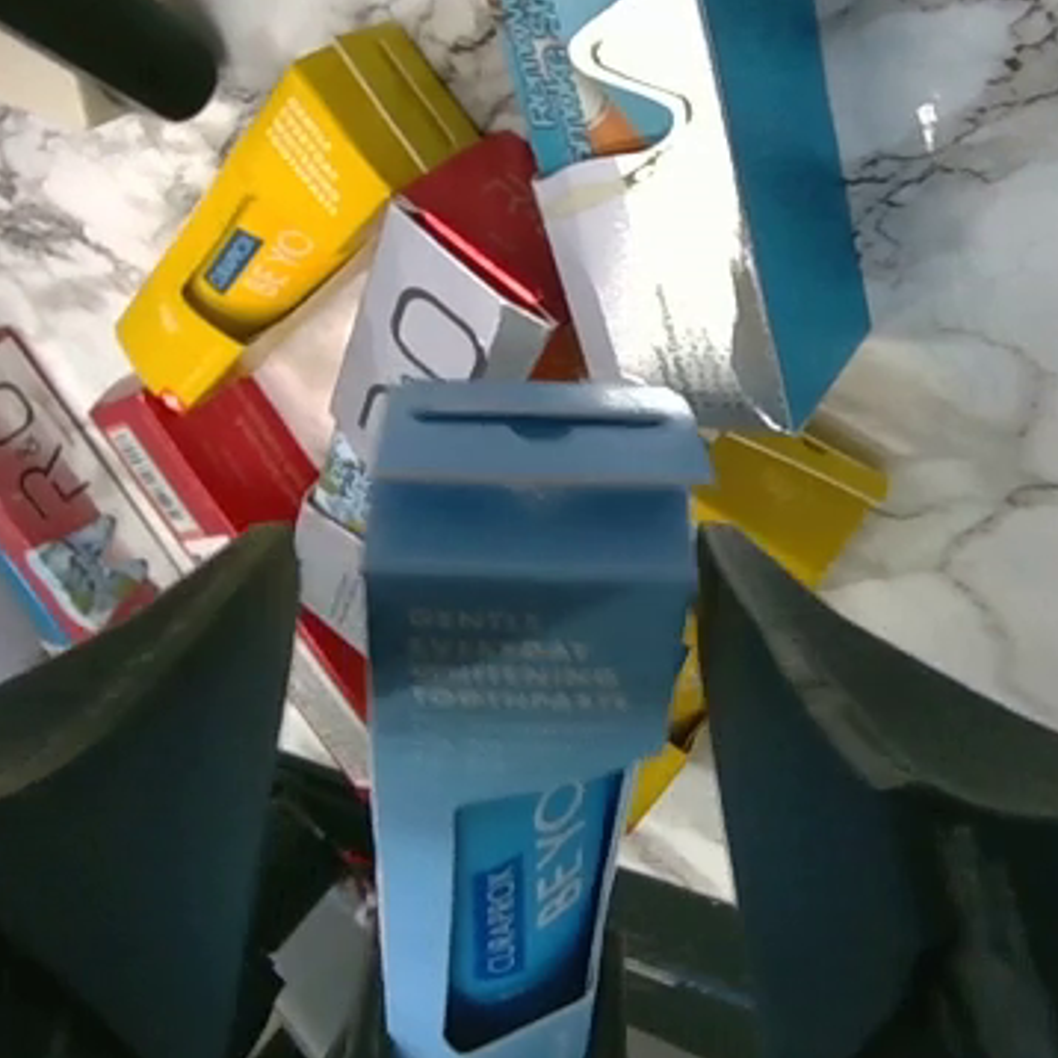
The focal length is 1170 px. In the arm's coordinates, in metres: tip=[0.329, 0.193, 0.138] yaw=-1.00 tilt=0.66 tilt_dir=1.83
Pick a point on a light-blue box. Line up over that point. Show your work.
Light-blue box: at (527, 568)
Going straight down, the gripper lands at: (492, 549)
Offset right in the image ≈ 0.015 m
Offset up in the image ≈ 0.019 m
Image right, in the arm's axes = (cos(yaw), sin(yaw)) = (cos(-1.00), sin(-1.00)) = (0.540, -0.841)
Image up, in the arm's axes = (-sin(yaw), cos(yaw)) = (0.841, 0.540)
Move = offset right × image right + offset up × image up = 0.015 × (0.540, -0.841) + 0.019 × (0.841, 0.540) = (0.024, -0.002) m
Goal = tip + move = (0.329, 0.193) + (0.024, -0.002) = (0.353, 0.191) m
Length of the move = √(0.024² + (-0.002)²) = 0.024 m
Already lined up (within 0.02 m)? 0.024 ≥ 0.02, so no
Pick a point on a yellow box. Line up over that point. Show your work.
Yellow box: at (359, 122)
Going straight down, the gripper lands at: (492, 549)
Offset right in the image ≈ -0.107 m
Offset up in the image ≈ -0.005 m (measured in the arm's xy plane; from this camera angle, the point appears above the landing spot)
Image right, in the arm's axes = (cos(yaw), sin(yaw)) = (cos(-1.00), sin(-1.00)) = (0.540, -0.841)
Image up, in the arm's axes = (-sin(yaw), cos(yaw)) = (0.841, 0.540)
Move = offset right × image right + offset up × image up = -0.107 × (0.540, -0.841) + (-0.005) × (0.841, 0.540) = (-0.062, 0.087) m
Goal = tip + move = (0.329, 0.193) + (-0.062, 0.087) = (0.267, 0.280) m
Length of the move = √((-0.062)² + 0.087²) = 0.107 m
Already lined up (within 0.02 m)? 0.107 ≥ 0.02, so no
